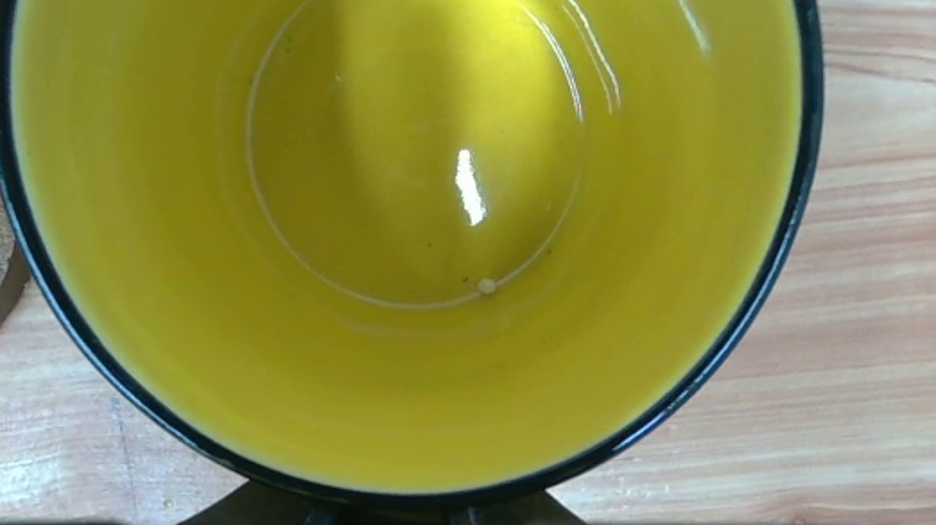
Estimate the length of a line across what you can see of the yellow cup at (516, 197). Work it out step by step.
Real size ≈ 9.0 cm
Opposite edges: (6, 197), (806, 197)
Apparent size = 806 - 6 = 800 px
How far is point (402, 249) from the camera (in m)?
0.144
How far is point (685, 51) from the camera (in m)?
0.098
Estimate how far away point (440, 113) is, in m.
0.143
